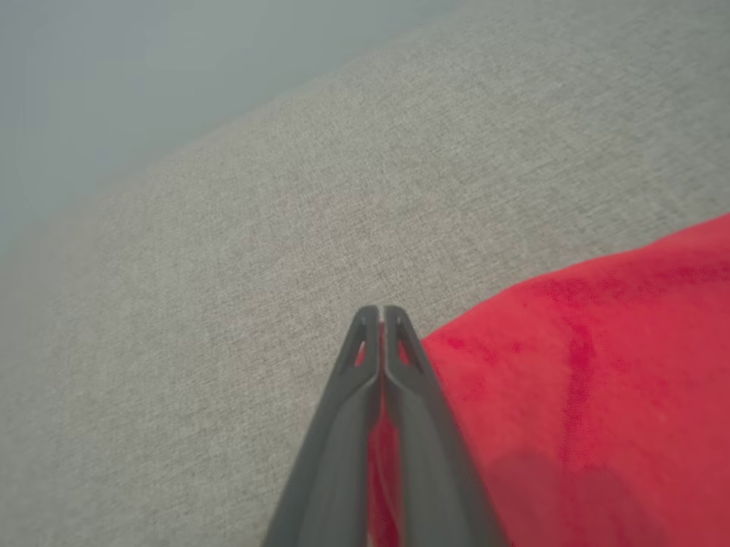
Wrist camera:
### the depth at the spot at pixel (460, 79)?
approximately 0.185 m

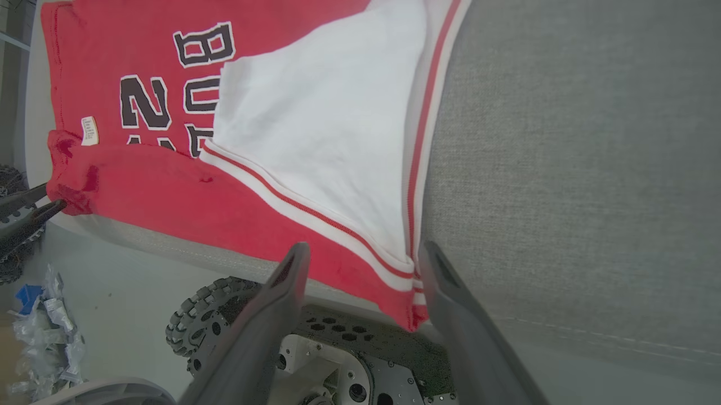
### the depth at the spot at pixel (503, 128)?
approximately 0.117 m

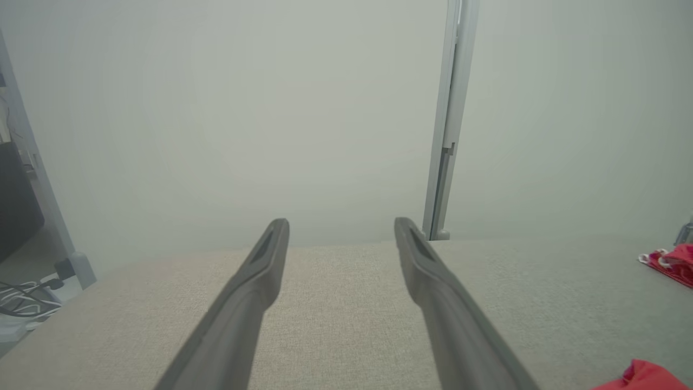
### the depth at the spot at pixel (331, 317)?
approximately 0.288 m

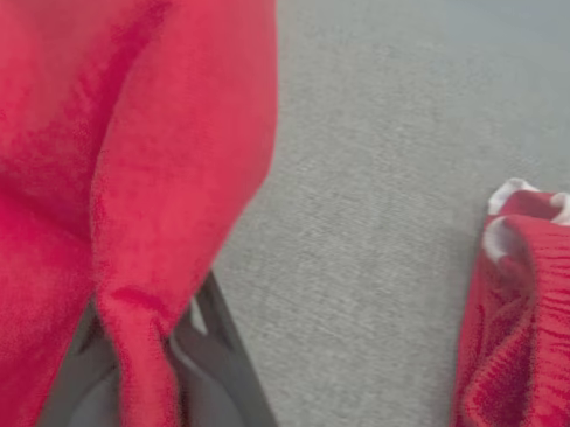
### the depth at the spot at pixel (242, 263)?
approximately 0.180 m

